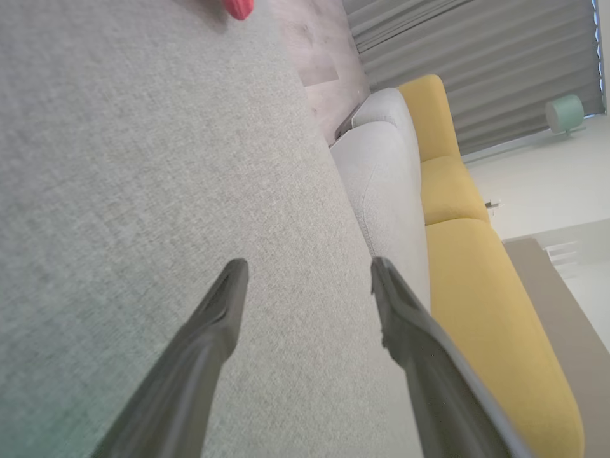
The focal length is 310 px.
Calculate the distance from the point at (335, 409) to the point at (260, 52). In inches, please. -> I'd say 10.9in.
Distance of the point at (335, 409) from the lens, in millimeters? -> It's roughly 207mm from the lens.
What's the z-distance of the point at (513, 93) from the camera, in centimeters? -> Its depth is about 301.9cm.
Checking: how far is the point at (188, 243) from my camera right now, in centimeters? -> 13.7cm, roughly.
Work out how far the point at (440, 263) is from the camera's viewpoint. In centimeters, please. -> Maybe 132.0cm.
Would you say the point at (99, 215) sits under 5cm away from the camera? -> no
